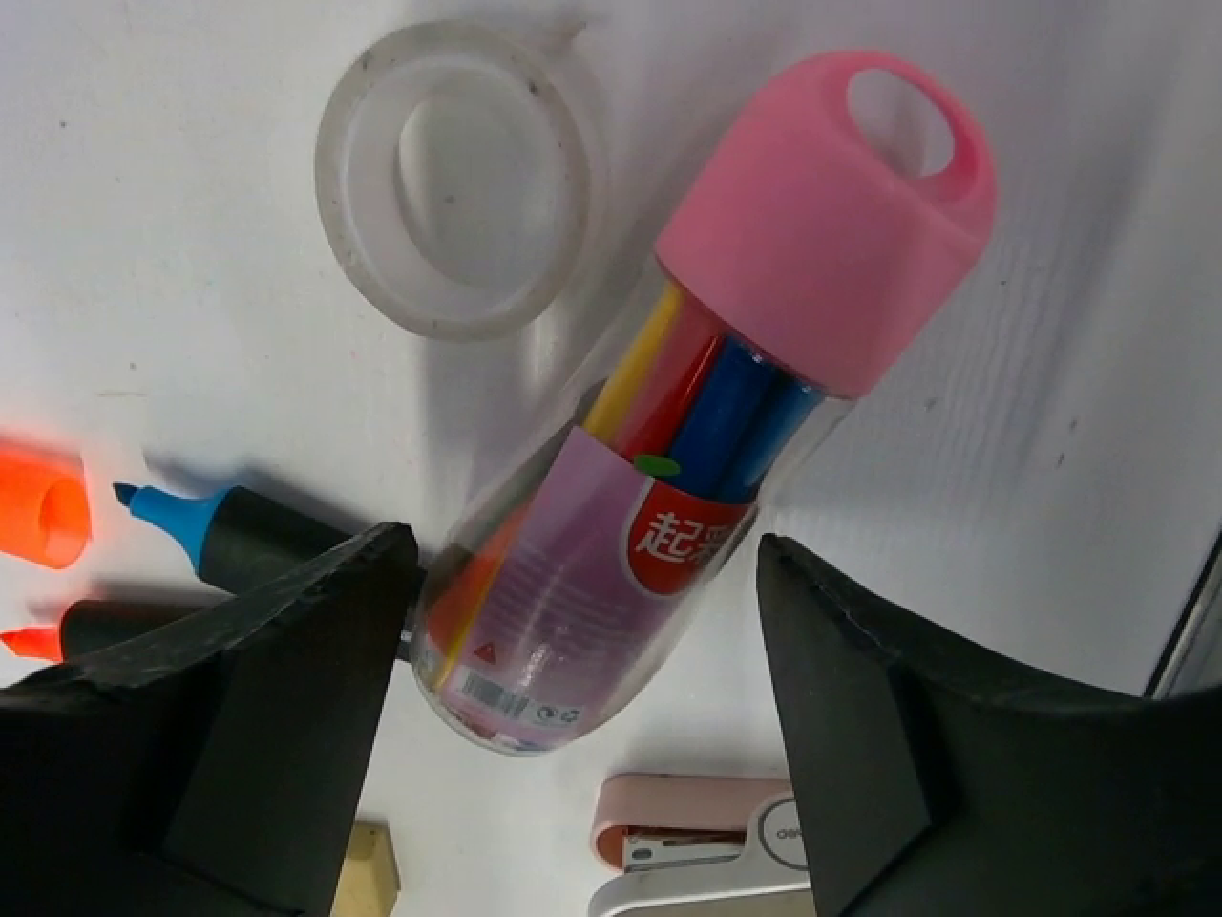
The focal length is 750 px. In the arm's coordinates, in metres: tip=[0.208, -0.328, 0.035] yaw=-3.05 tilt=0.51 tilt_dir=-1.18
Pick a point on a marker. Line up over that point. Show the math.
Marker: at (739, 377)
Where the gripper would land: (580, 549)
Gap right in the picture: about 0.028 m
Gap up in the picture: about 0.044 m
Picture right, in the arm's axes = (cos(yaw), sin(yaw)) = (cos(-3.05), sin(-3.05)) = (-0.996, -0.091)
Picture up, in the arm's axes = (-sin(yaw), cos(yaw)) = (0.091, -0.996)
Move = gap right * picture right + gap up * picture up = 0.028 * (-0.996, -0.091) + 0.044 * (0.091, -0.996) = (-0.024, -0.046) m
New position = tip + move = (0.208, -0.328) + (-0.024, -0.046) = (0.184, -0.374) m
Distance to move = sqrt((-0.024)^2 + (-0.046)^2) = 0.052 m
Lined up before moving (within 0.02 m)? 0.052 >= 0.02, so no
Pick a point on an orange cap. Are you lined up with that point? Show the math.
Orange cap: at (44, 507)
Where the gripper would land: (580, 549)
Gap right in the picture: about -0.140 m
Gap up in the picture: about -0.009 m (as if seen from straight overhead; perspective puts the point's pixel above the landing spot)
Picture right, in the arm's axes = (cos(yaw), sin(yaw)) = (cos(-3.05), sin(-3.05)) = (-0.996, -0.091)
Picture up, in the arm's axes = (-sin(yaw), cos(yaw)) = (0.091, -0.996)
Move = gap right * picture right + gap up * picture up = -0.140 * (-0.996, -0.091) + (-0.009) * (0.091, -0.996) = (0.139, 0.022) m
New position = tip + move = (0.208, -0.328) + (0.139, 0.022) = (0.347, -0.306) m
Distance to move = sqrt(0.139^2 + 0.022^2) = 0.141 m
Lined up (within 0.02 m)? 0.141 >= 0.02, so no
